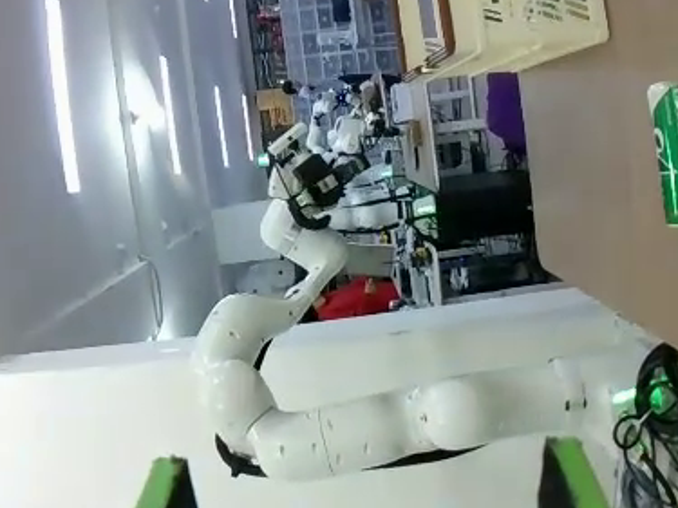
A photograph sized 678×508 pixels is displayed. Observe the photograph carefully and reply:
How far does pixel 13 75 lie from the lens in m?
2.59

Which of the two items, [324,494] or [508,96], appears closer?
[508,96]

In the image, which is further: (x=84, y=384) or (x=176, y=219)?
(x=176, y=219)

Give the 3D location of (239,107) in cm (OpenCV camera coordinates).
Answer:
(-100.4, -148.8, 643.0)

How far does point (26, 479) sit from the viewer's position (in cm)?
202.7

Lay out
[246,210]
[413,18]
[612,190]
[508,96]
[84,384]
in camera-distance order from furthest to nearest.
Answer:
1. [246,210]
2. [84,384]
3. [508,96]
4. [413,18]
5. [612,190]

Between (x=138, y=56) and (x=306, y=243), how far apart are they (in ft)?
12.10

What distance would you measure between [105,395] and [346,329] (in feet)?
2.64

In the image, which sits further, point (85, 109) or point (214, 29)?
point (214, 29)

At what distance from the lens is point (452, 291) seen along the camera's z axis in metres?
3.80

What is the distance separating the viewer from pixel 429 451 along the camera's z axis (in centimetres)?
95.7

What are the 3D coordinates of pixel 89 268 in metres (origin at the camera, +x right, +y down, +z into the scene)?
(-1.320, 0.077, 3.270)

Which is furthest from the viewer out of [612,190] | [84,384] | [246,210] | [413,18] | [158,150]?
[246,210]

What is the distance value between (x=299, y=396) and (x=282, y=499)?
37.9cm

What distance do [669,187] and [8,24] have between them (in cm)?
285.1

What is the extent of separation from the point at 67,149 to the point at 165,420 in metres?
1.80

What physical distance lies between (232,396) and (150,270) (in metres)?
3.48

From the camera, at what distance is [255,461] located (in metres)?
0.97

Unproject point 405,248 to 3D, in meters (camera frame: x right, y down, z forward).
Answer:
(0.353, -0.029, 3.413)

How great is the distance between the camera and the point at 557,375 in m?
0.95

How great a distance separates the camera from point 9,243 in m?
2.47

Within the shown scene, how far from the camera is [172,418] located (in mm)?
1972

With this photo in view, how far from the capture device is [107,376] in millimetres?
1953
